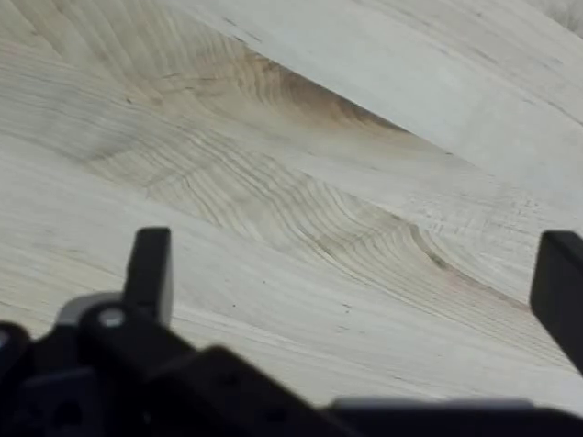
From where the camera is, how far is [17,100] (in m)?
0.29

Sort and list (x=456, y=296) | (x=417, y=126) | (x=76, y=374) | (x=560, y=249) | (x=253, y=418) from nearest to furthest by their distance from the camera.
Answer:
(x=253, y=418) < (x=76, y=374) < (x=560, y=249) < (x=417, y=126) < (x=456, y=296)

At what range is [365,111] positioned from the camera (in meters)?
0.34

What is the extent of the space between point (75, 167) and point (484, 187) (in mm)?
218

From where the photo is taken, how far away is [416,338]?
0.40m

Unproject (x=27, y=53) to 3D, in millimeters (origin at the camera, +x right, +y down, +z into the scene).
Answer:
(-116, -72, 282)

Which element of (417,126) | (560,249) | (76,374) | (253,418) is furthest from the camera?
(417,126)

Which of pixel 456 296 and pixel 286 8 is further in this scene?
pixel 456 296

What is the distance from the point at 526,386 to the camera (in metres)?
0.44

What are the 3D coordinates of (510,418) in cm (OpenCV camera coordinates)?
(3.0, 2.8, 9.9)

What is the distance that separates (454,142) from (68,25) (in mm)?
205

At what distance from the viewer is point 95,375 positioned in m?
0.11

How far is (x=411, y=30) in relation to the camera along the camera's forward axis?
1.103 feet

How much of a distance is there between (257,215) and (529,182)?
0.514 feet

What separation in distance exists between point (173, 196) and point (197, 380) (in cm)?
23.9

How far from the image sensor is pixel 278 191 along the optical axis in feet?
1.12

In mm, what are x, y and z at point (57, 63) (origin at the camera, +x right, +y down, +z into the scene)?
(-104, -69, 287)

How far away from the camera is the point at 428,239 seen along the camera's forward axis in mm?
379

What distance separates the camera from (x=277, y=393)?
9.1cm

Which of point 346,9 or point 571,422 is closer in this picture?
point 571,422

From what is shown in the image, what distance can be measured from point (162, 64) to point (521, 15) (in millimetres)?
186

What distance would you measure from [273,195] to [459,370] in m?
0.17

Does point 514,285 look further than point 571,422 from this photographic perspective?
Yes
